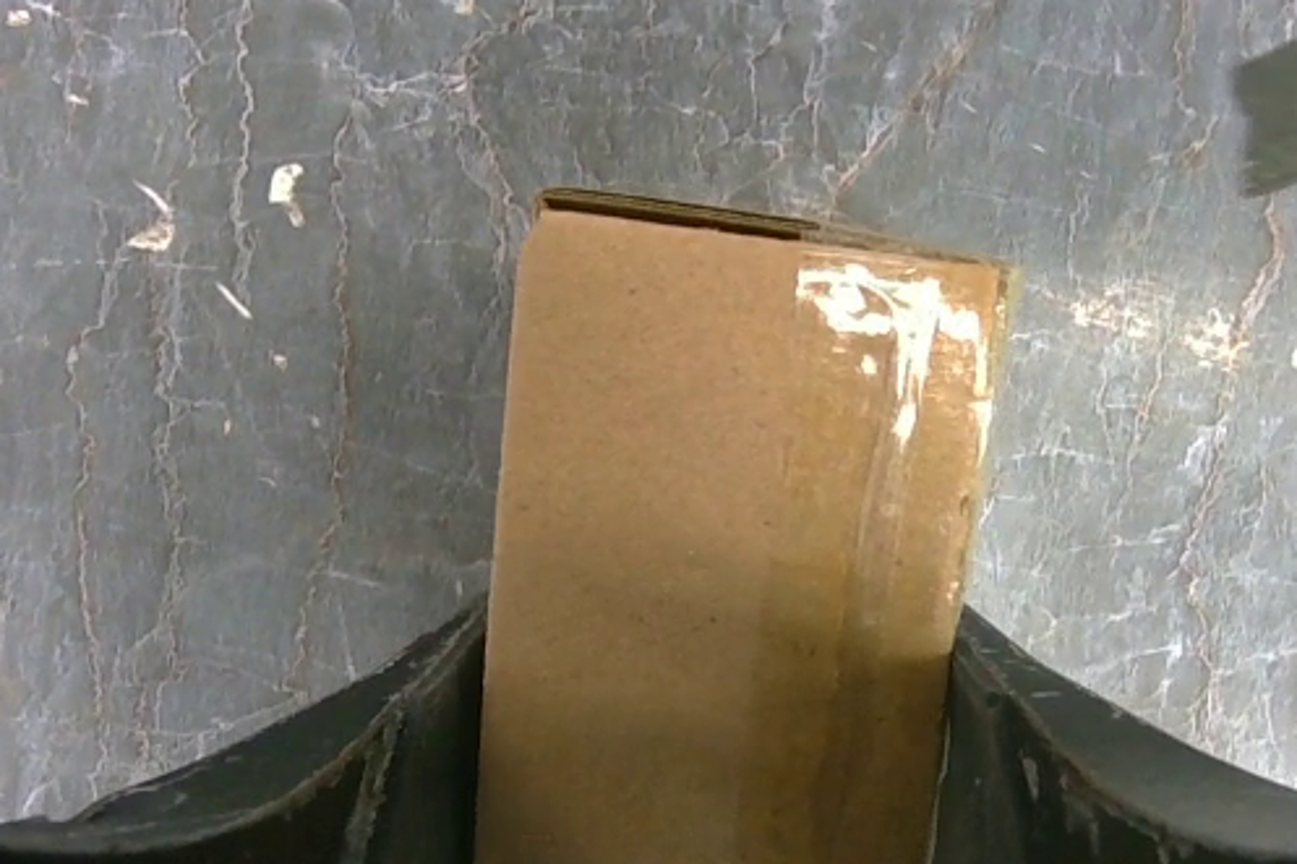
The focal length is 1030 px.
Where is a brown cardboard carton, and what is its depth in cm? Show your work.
Position in the image: (747, 398)
Edge pixels: (488, 644), (939, 694)
Size in the image = √((939 − 488)² + (694 − 644)²) = 454 px
Physical size ≈ 4.9 cm
Distance from the camera = focal length × physical size / size in the image = 1030 × 4.9 / 454 = 11.1 cm
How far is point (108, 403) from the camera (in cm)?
18.7
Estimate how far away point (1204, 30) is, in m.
0.197
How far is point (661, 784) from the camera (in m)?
0.110
